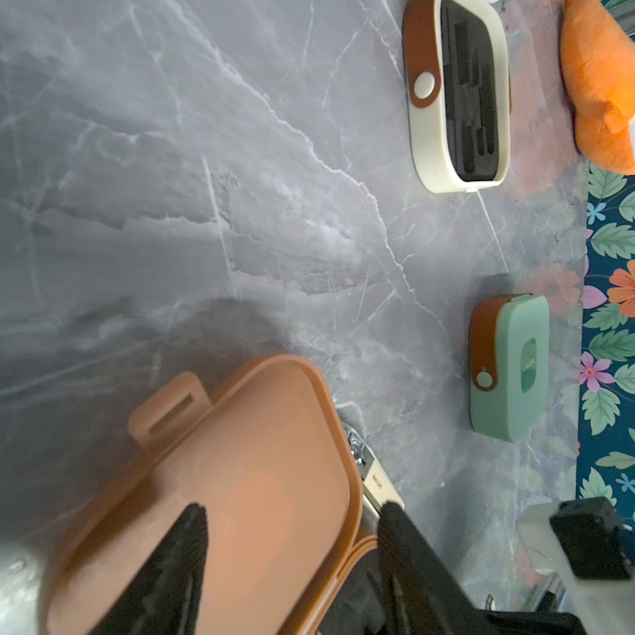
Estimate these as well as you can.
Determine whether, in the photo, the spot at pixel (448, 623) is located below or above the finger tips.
below

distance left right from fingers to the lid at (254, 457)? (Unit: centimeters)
1.7 left

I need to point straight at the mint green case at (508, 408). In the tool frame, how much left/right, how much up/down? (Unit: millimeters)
161 right / 92 down

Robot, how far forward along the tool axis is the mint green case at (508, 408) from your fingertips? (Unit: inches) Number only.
6.0

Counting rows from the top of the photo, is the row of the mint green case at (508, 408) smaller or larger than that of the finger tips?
smaller

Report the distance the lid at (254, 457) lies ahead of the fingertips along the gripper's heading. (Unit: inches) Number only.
1.3

